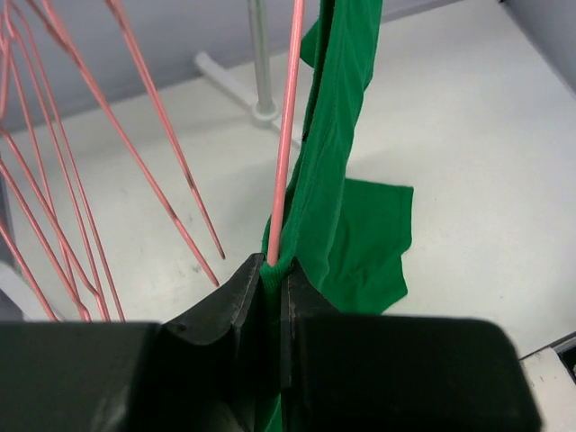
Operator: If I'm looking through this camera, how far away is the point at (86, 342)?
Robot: Its depth is about 3.3 centimetres.
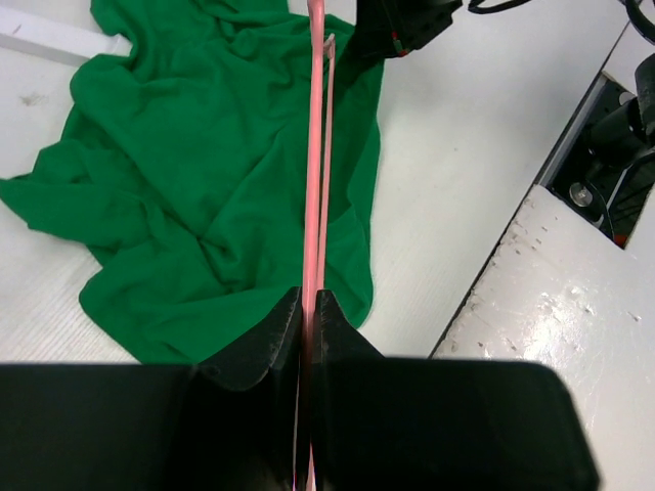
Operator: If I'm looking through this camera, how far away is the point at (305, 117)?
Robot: Its depth is about 39.9 centimetres.
